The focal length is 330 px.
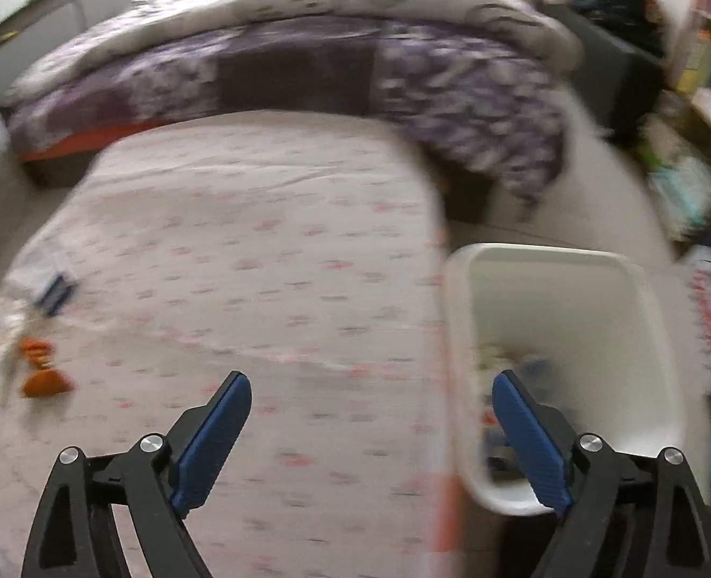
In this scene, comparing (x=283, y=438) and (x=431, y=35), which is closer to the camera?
(x=283, y=438)

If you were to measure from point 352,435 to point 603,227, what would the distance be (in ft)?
2.595

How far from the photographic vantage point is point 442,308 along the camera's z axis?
24.2 cm

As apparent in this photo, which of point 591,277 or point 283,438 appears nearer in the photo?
point 283,438

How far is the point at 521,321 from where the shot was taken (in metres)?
0.357

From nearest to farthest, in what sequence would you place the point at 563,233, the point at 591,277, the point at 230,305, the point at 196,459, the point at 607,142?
the point at 196,459
the point at 230,305
the point at 591,277
the point at 563,233
the point at 607,142

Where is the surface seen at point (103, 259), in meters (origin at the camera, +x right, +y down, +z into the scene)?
(-0.277, -0.032, 0.283)

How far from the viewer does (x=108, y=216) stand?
316mm

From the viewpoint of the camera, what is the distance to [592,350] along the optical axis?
1.067 feet

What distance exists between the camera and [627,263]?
0.845 ft

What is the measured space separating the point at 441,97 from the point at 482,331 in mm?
308

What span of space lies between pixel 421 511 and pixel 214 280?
9.29 inches

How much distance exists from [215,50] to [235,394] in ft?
1.832

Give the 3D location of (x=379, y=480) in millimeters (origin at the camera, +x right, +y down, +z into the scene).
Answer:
(13, 119, 180)

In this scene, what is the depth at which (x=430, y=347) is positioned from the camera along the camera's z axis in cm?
22.1

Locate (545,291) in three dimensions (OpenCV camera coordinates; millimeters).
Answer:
(200, 3, 307)

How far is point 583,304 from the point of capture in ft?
1.029

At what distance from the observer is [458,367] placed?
21.9 cm

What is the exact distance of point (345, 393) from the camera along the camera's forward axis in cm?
21.1

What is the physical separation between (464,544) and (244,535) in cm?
34.8

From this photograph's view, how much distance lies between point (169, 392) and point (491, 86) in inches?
19.16

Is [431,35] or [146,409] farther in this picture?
[431,35]

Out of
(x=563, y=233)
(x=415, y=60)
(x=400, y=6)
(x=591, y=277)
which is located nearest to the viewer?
(x=591, y=277)
